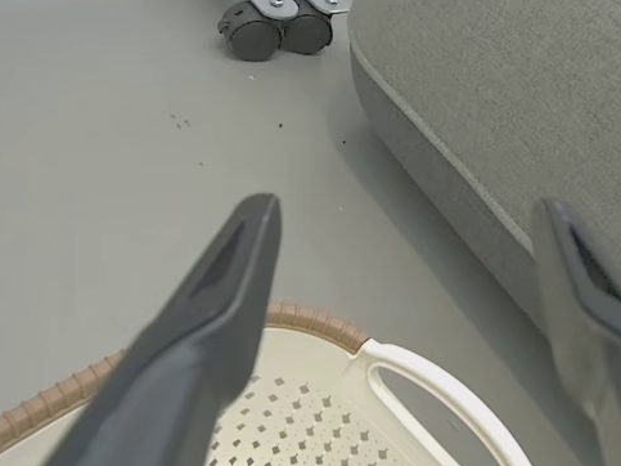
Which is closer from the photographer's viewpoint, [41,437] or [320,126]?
[41,437]

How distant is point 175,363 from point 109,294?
39.8cm

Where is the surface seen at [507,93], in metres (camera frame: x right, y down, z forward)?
(0.128, -0.090, 0.392)

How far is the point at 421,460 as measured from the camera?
0.301 metres

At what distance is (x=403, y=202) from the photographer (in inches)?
22.77

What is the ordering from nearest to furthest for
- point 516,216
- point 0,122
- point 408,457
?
point 408,457
point 516,216
point 0,122

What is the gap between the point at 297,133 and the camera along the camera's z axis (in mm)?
602

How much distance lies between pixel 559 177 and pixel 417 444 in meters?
0.187

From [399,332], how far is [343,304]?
0.157 feet

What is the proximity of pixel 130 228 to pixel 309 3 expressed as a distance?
1.044 ft

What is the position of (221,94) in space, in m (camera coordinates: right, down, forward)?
(-0.083, -0.133, 0.609)

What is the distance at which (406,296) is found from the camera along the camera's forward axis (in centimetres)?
51.4

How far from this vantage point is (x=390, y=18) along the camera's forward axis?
46.4cm

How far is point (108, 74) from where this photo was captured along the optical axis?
0.587 metres

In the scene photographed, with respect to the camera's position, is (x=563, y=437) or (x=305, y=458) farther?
(x=563, y=437)

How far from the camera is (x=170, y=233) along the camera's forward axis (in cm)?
49.6

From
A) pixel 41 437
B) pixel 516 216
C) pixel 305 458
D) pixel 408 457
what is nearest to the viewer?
pixel 41 437

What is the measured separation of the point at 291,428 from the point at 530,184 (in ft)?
0.689

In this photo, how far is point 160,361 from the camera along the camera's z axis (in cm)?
7.6

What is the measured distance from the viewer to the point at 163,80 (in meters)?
0.602

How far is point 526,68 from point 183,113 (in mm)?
322

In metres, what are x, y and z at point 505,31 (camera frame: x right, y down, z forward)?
(0.124, -0.127, 0.379)

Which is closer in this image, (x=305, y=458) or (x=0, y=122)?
(x=305, y=458)
